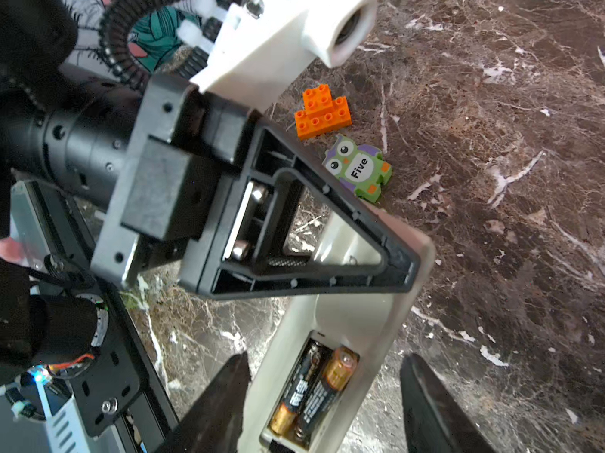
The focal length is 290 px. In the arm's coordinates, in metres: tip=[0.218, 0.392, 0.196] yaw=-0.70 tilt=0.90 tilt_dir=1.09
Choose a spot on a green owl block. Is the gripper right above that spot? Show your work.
Green owl block: pixel (359, 169)
Where the gripper would land: (338, 362)
Error right in the picture ≈ 0.000 m
Error up in the picture ≈ 0.154 m
Picture right, in the arm's axes = (cos(yaw), sin(yaw)) = (cos(-0.70), sin(-0.70)) = (0.765, -0.644)
Picture up, in the arm's axes = (-sin(yaw), cos(yaw)) = (0.644, 0.765)
Move = error right × picture right + error up × picture up = 0.000 × (0.765, -0.644) + 0.154 × (0.644, 0.765) = (0.099, 0.118) m
New position = tip + move = (0.218, 0.392) + (0.099, 0.118) = (0.317, 0.510) m
Length of the move = √(0.099² + 0.118²) = 0.154 m
Lined up (within 0.02 m)? 0.154 ≥ 0.02, so no
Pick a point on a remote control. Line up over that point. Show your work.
Remote control: pixel (359, 308)
Where the gripper would land: (338, 362)
Error right in the picture ≈ 0.010 m
Error up in the picture ≈ 0.019 m
Picture right, in the arm's axes = (cos(yaw), sin(yaw)) = (cos(-0.70), sin(-0.70)) = (0.765, -0.644)
Picture up, in the arm's axes = (-sin(yaw), cos(yaw)) = (0.644, 0.765)
Move = error right × picture right + error up × picture up = 0.010 × (0.765, -0.644) + 0.019 × (0.644, 0.765) = (0.020, 0.008) m
New position = tip + move = (0.218, 0.392) + (0.020, 0.008) = (0.238, 0.400) m
Length of the move = √(0.020² + 0.008²) = 0.022 m
Lined up before moving (within 0.02 m)? 0.022 ≥ 0.02, so no
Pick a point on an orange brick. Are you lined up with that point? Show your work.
Orange brick: pixel (322, 114)
Where the gripper would land: (338, 362)
Error right in the picture ≈ -0.040 m
Error up in the picture ≈ 0.229 m
Picture right, in the arm's axes = (cos(yaw), sin(yaw)) = (cos(-0.70), sin(-0.70)) = (0.765, -0.644)
Picture up, in the arm's axes = (-sin(yaw), cos(yaw)) = (0.644, 0.765)
Move = error right × picture right + error up × picture up = -0.040 × (0.765, -0.644) + 0.229 × (0.644, 0.765) = (0.117, 0.201) m
New position = tip + move = (0.218, 0.392) + (0.117, 0.201) = (0.335, 0.593) m
Length of the move = √(0.117² + 0.201²) = 0.233 m
Lined up (within 0.02 m)? 0.233 ≥ 0.02, so no
